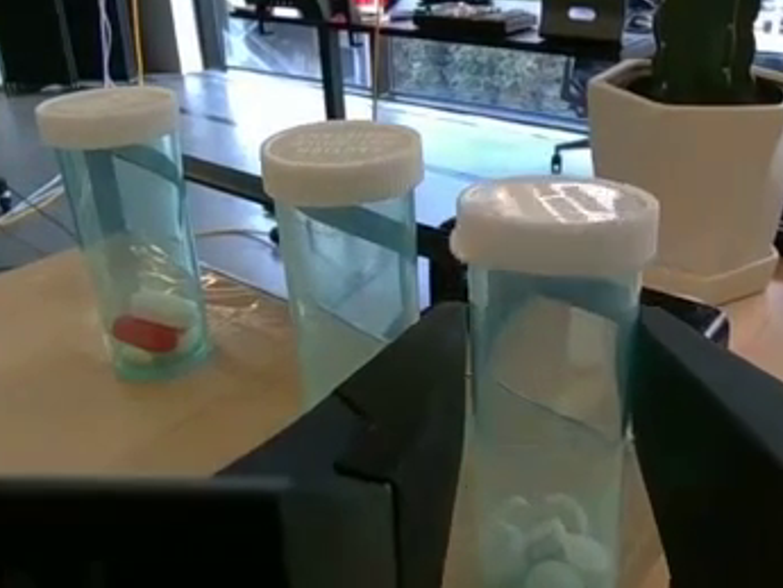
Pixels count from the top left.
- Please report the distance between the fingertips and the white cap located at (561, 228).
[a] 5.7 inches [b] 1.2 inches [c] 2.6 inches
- b
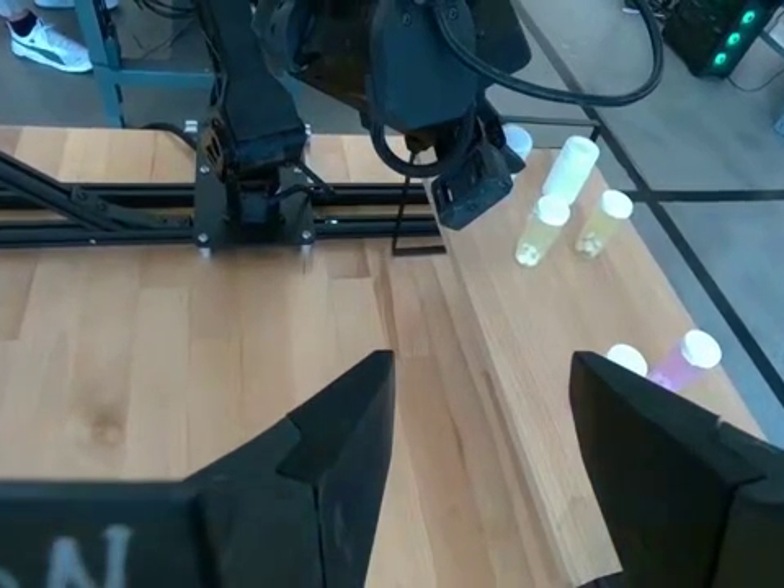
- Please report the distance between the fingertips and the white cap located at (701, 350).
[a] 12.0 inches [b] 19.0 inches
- a
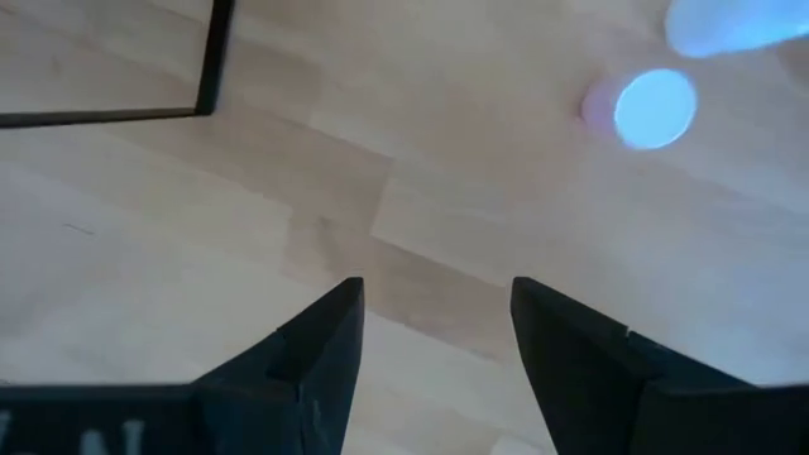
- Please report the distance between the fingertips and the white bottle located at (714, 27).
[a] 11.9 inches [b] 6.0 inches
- b
